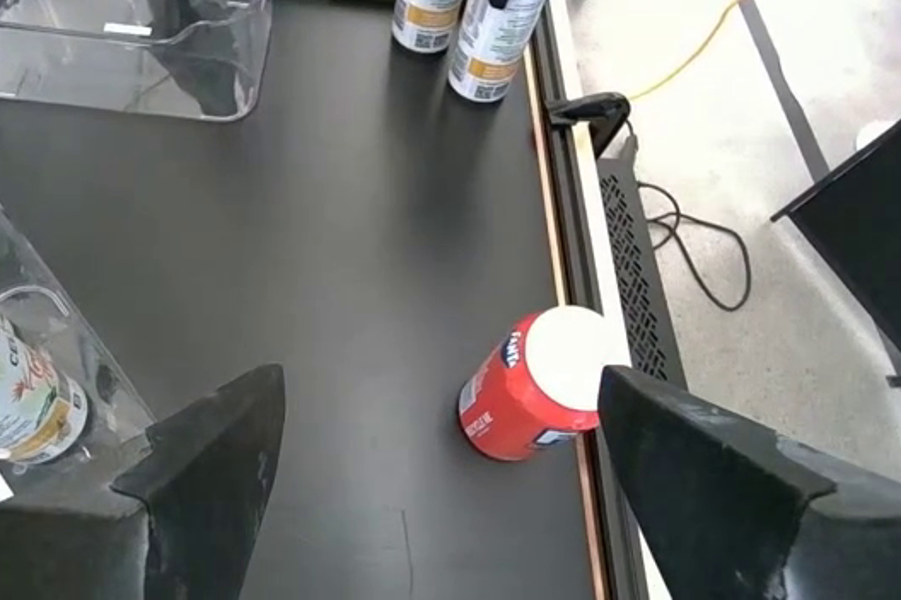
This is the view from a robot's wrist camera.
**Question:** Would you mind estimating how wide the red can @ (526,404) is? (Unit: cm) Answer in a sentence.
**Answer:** In reality, the red can @ (526,404) is 6.2 centimeters wide.

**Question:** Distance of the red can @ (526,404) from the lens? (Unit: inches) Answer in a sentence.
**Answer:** In this image, the depth of the red can @ (526,404) is roughly 10.8 inches.

